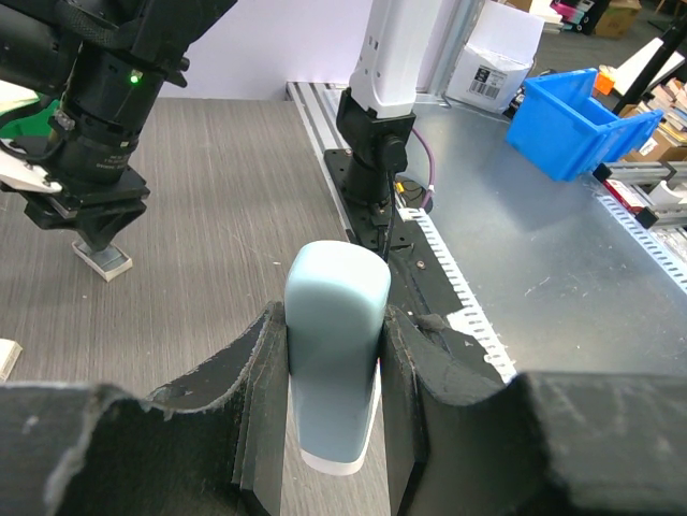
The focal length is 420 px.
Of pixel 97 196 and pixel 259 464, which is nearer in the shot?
pixel 259 464

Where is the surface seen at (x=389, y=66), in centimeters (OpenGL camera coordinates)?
(4.4, 19.2, -41.5)

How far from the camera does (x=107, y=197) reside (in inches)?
13.56

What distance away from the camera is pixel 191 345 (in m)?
0.397

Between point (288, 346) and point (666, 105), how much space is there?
2718mm

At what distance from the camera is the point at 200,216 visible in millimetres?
507

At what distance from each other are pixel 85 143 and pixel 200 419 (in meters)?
0.334

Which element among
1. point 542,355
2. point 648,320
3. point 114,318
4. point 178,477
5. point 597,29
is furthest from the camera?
point 597,29

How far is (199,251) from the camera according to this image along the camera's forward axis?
1.549ft

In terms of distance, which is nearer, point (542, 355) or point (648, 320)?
point (542, 355)

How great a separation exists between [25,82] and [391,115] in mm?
320

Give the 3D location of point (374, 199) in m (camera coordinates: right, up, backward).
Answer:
(0.039, 0.079, -0.551)

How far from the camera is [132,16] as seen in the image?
0.268 meters

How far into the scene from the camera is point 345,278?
0.362 feet

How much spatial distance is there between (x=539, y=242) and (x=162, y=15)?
0.535 meters

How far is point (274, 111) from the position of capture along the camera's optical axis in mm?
690

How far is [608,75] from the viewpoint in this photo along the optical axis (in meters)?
3.357

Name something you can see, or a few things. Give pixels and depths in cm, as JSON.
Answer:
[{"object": "blue bin", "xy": [580, 118], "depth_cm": 63.7}]
